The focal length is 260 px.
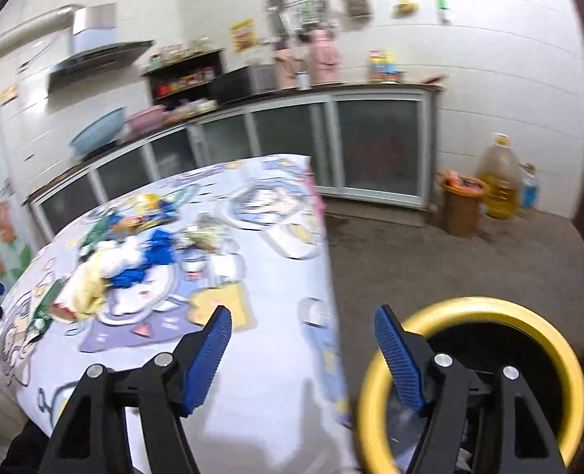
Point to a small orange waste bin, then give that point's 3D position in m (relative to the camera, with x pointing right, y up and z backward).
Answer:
(463, 205), at (0.820, 0.157, -1.020)

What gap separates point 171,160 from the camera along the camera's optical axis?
1.817 metres

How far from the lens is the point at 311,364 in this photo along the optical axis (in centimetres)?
20.2

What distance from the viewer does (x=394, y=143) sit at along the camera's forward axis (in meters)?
1.103

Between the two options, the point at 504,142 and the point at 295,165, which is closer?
the point at 295,165

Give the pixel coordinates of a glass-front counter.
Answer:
[344,151]

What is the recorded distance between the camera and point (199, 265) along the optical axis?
0.335 meters

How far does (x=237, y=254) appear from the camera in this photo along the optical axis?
343 mm

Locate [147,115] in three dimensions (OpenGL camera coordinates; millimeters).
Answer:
(-1156, 968, -1621)

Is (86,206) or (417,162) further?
(86,206)

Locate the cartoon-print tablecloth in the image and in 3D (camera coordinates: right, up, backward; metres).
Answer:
(262, 379), at (-0.025, -0.113, -0.179)

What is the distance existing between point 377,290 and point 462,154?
1160 mm

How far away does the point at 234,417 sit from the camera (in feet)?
0.491

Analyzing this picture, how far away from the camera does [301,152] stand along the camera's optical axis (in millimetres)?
1419

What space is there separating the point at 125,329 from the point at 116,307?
0.203ft

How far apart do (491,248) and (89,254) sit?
1.503 meters

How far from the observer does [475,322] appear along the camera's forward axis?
244 mm

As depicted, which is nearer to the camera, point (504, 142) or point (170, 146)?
point (504, 142)

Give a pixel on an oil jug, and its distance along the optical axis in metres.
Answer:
(500, 180), 1.086 metres

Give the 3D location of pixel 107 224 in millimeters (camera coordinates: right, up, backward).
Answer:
(-379, 28, -421)

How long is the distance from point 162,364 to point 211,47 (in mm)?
2736
